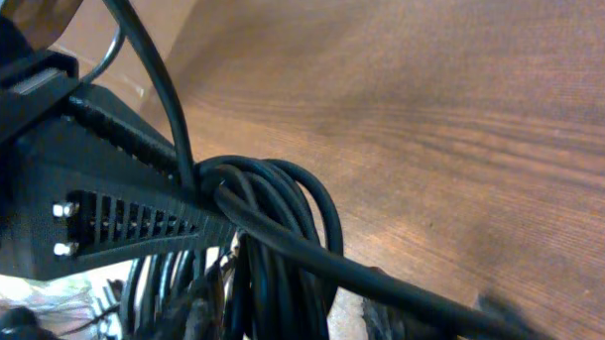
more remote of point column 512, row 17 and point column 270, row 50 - point column 270, row 50
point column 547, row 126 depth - 205 millimeters
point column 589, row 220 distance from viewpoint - 176 millimeters
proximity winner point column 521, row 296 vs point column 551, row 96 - point column 521, row 296
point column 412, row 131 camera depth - 269 millimeters
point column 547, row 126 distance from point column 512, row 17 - 100 millimeters
